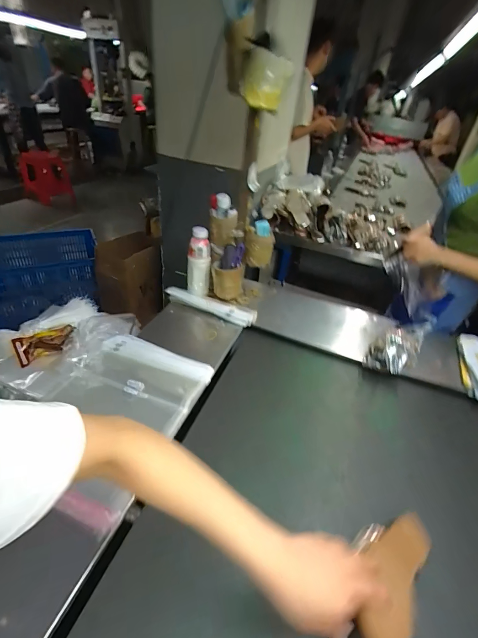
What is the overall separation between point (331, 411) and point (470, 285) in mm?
626

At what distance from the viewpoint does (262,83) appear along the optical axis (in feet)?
2.296

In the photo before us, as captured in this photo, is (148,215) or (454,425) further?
(148,215)

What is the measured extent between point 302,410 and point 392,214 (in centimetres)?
157.4

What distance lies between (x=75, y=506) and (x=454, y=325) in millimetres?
1150

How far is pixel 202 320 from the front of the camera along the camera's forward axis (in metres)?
0.923

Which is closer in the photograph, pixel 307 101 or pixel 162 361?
pixel 162 361

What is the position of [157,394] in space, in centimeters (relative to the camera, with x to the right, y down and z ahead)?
(-16.8, 15.7, 65.6)

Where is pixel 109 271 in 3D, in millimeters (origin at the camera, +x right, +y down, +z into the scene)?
(-745, -273, 1826)

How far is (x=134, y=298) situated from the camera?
1.932 m

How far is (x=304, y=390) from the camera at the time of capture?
844mm

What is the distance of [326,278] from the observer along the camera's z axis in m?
1.683

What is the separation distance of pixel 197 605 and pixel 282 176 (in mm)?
1676

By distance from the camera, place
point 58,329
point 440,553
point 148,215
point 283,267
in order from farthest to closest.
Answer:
point 148,215, point 283,267, point 58,329, point 440,553

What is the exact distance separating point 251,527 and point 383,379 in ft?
2.040

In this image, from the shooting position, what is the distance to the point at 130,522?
509 mm

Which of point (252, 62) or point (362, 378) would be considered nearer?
point (252, 62)

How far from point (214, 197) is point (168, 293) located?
306 millimetres

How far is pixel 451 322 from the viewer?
1.051m

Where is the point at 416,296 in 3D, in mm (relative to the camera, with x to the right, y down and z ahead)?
(563, -72, 1007)

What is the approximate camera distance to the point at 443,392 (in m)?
0.796

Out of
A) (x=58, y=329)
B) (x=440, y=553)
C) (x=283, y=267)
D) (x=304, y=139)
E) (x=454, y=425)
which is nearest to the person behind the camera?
(x=440, y=553)

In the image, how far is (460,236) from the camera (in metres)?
0.962
